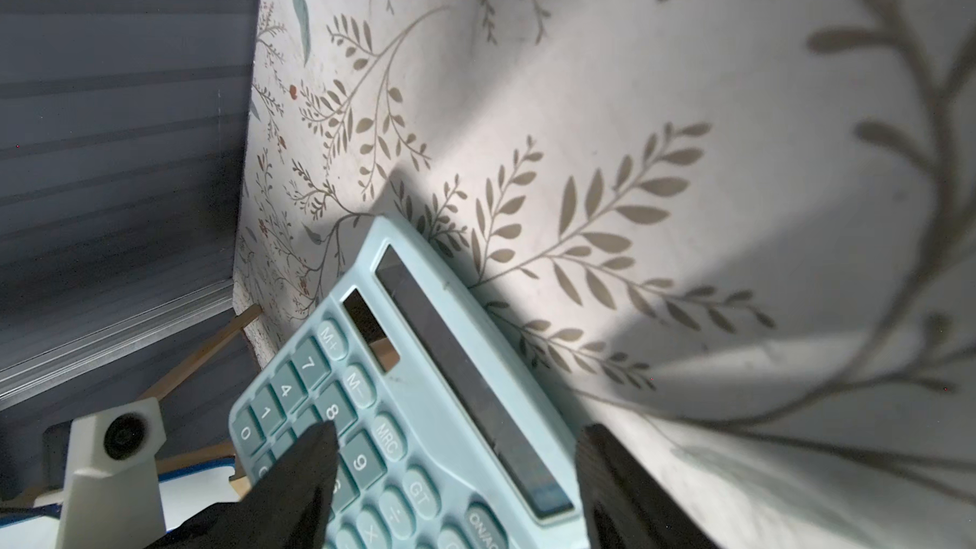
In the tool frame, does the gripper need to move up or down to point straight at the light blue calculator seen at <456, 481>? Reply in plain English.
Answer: To aim directly at the light blue calculator seen at <456, 481>, the end effector must shift, in its own frame, down.
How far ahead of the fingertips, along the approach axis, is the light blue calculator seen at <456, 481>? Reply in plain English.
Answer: To be level with the light blue calculator seen at <456, 481>, the gripper must still advance 17 mm.
